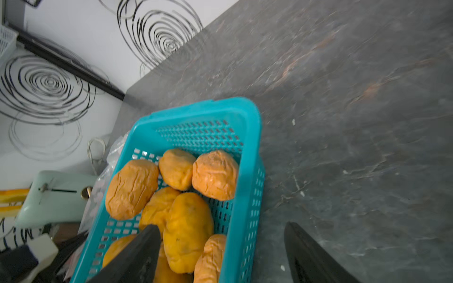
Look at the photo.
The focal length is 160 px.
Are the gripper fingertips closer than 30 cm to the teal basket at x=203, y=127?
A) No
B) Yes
B
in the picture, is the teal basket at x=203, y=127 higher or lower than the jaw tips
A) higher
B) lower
A
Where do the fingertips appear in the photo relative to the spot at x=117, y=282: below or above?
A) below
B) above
B
